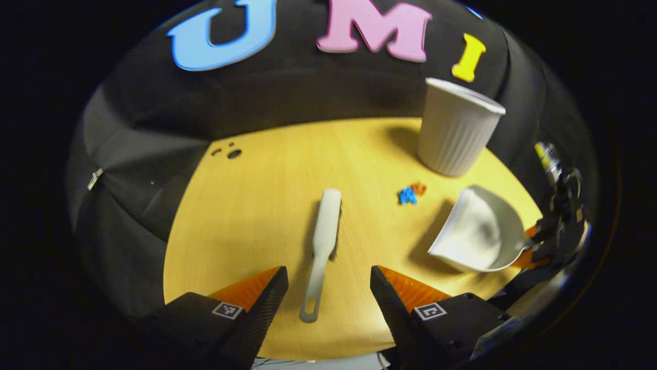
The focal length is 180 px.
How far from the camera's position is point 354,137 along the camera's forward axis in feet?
1.792

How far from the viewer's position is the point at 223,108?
416 millimetres

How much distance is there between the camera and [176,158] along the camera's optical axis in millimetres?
440

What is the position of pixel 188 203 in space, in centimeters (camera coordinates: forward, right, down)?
(35.5, -36.8, 5.2)

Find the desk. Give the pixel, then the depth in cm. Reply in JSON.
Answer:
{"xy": [249, 209], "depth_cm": 36.2}

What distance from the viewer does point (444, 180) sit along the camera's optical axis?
405mm

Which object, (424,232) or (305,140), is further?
(305,140)

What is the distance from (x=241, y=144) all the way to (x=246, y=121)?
90 millimetres

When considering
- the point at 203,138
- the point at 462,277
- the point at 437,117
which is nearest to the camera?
the point at 462,277

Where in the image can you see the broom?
(323, 243)

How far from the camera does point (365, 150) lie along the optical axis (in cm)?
50.0

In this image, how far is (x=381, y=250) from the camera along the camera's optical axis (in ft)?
0.941

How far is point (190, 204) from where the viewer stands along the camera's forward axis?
35.4cm

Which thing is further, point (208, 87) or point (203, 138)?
point (203, 138)

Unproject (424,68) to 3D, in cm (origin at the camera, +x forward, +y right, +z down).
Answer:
(42.0, 33.6, -46.6)

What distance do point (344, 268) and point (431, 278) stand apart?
160mm

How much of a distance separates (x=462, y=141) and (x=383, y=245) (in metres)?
0.306

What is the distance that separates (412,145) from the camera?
0.513 meters

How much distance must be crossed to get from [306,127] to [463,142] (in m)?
0.486
